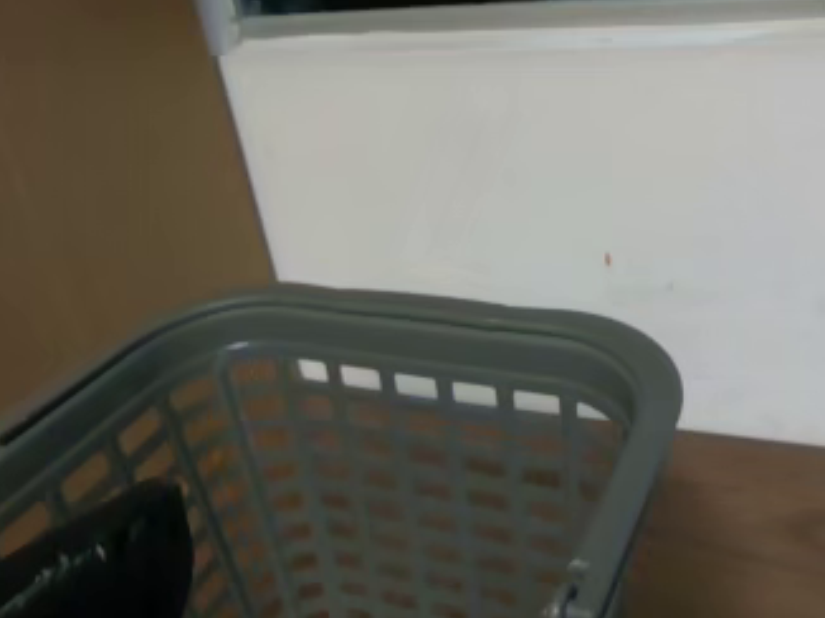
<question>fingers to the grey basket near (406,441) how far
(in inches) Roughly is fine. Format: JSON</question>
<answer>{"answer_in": 14}</answer>
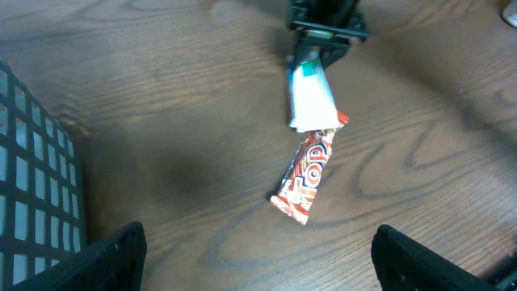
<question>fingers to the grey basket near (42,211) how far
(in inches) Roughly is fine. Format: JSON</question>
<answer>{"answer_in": 8}</answer>
